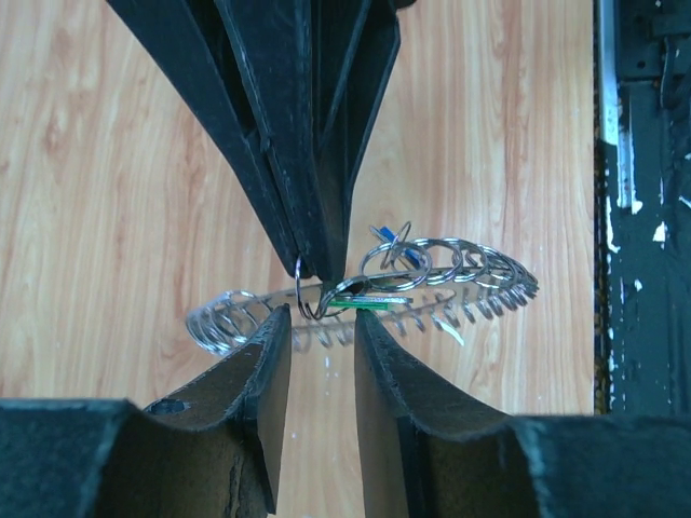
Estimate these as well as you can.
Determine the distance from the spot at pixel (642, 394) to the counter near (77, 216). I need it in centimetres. The spot at pixel (642, 394) and the counter near (77, 216) are 55.2 centimeters apart.
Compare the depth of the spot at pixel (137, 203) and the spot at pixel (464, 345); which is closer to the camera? Looking at the spot at pixel (137, 203) and the spot at pixel (464, 345), the camera sits closer to the spot at pixel (464, 345).
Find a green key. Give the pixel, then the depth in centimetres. (369, 304), 14.7 centimeters
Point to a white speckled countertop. I can't spot any white speckled countertop.
